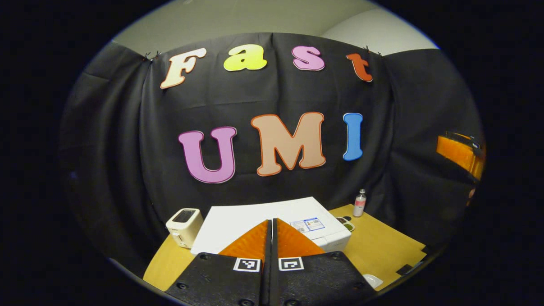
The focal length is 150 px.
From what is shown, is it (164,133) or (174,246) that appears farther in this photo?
(164,133)

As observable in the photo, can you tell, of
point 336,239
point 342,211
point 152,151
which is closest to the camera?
point 336,239

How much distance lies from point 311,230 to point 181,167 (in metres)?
0.650

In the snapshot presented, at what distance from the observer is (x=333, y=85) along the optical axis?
64.9 centimetres

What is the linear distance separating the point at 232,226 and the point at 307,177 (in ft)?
1.491

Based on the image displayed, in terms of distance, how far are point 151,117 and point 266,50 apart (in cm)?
77.7

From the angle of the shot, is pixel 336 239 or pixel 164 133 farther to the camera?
pixel 164 133

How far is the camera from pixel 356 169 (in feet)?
2.389

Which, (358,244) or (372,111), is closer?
(358,244)

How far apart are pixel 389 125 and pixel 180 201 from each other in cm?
139.3

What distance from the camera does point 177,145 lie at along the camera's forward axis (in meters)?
0.606

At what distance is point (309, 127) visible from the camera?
652mm

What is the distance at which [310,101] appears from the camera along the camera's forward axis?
0.647 metres

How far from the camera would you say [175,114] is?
1.948 feet

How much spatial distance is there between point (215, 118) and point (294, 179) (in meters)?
0.502

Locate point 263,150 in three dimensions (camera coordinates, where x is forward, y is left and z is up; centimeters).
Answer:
(64.3, 3.6, 1.1)

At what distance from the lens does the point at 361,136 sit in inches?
28.00

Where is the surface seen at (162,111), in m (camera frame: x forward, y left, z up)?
(0.581, 0.592, 0.260)

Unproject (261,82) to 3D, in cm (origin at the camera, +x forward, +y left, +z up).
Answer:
(63.5, 5.0, 39.5)

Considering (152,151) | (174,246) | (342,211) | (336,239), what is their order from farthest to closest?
(342,211) → (152,151) → (174,246) → (336,239)

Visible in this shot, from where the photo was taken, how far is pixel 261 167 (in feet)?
2.132

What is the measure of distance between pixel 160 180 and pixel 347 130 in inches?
41.45

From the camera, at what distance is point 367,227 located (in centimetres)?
50.0
